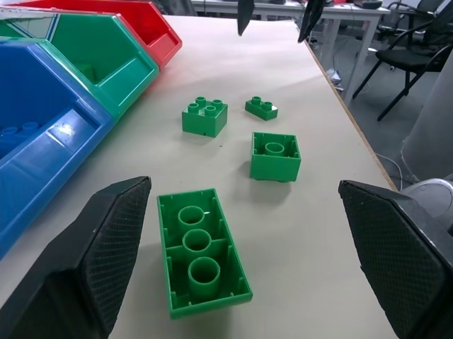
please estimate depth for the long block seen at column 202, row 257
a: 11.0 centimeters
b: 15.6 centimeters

a

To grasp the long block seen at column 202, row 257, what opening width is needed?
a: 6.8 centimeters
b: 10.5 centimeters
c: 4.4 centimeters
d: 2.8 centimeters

d

